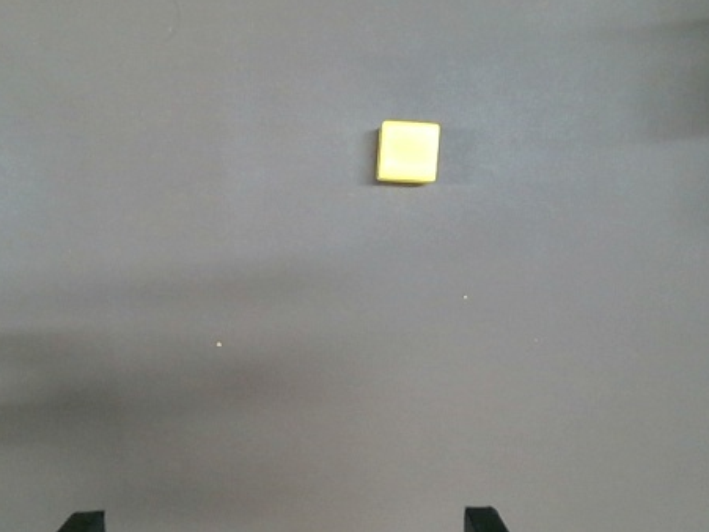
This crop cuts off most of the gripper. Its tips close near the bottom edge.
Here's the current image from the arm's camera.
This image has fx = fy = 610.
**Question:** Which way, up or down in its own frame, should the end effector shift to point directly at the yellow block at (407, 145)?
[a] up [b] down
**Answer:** a

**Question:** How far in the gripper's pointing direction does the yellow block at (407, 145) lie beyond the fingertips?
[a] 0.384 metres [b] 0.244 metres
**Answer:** a

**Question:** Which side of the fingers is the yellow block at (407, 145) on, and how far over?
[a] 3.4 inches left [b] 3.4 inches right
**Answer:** b

